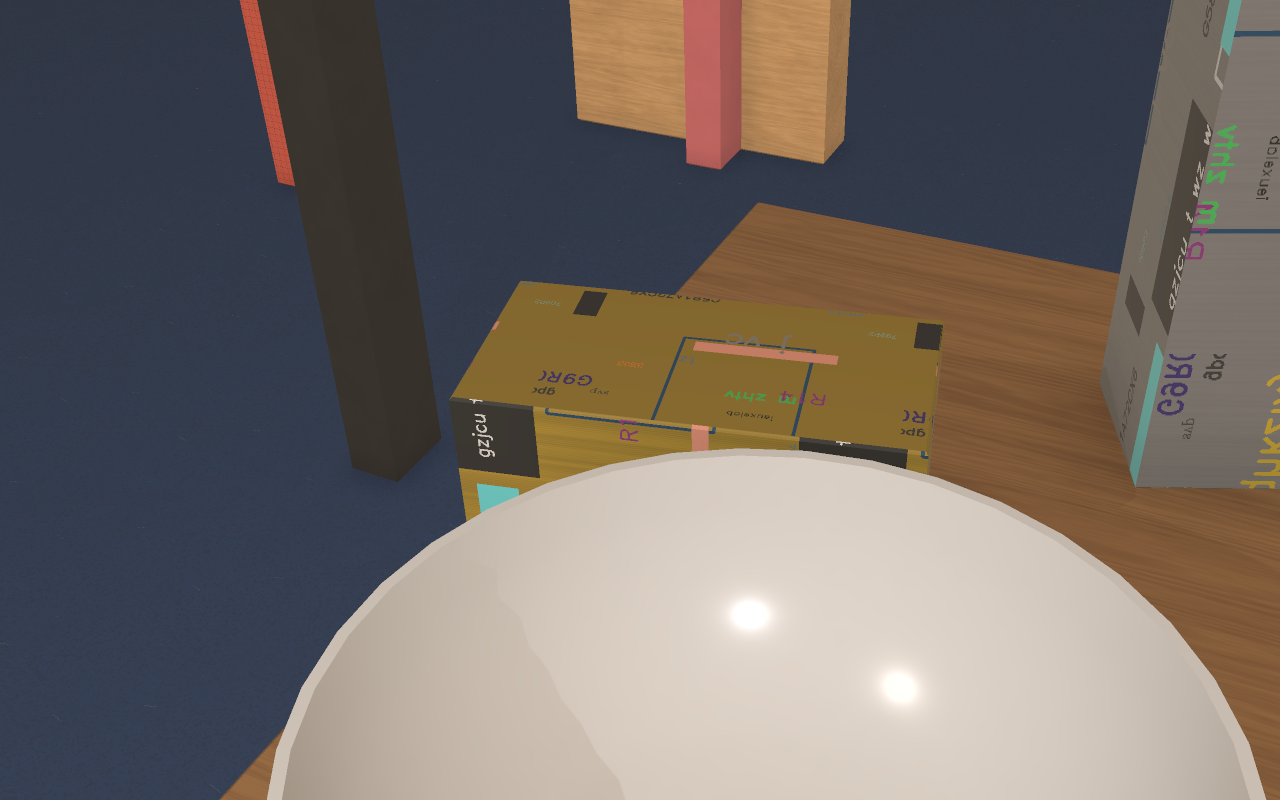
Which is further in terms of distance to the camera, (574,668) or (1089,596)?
(574,668)

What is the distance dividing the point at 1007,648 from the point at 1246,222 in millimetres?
147

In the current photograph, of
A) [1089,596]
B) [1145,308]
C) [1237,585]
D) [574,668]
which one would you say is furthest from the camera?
[1145,308]

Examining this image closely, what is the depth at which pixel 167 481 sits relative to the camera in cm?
179.5

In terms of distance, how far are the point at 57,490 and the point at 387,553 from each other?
1.531ft

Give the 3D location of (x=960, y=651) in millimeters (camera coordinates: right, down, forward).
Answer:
(81, 63, 351)

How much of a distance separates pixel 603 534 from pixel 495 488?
0.169 feet

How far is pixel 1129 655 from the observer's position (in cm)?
31.4

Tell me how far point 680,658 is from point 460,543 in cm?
7.1

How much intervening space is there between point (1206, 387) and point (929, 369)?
0.335ft

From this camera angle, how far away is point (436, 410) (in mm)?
1812

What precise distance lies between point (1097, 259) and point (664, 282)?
26.33 inches

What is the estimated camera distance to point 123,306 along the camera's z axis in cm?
215.2

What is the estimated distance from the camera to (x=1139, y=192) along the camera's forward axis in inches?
17.72

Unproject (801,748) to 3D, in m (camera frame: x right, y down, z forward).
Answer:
(0.042, 0.090, 0.361)

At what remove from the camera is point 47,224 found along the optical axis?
7.810 ft

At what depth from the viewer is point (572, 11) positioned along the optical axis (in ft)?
8.238

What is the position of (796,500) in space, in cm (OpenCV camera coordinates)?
(4.1, 2.6, 36.2)

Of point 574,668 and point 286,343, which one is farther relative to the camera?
point 286,343

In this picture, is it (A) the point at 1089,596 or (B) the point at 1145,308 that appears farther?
(B) the point at 1145,308

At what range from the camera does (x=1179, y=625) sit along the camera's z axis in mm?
403

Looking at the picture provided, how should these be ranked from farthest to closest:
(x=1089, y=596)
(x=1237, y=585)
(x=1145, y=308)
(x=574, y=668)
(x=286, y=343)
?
(x=286, y=343), (x=1145, y=308), (x=1237, y=585), (x=574, y=668), (x=1089, y=596)

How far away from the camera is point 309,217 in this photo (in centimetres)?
157.7
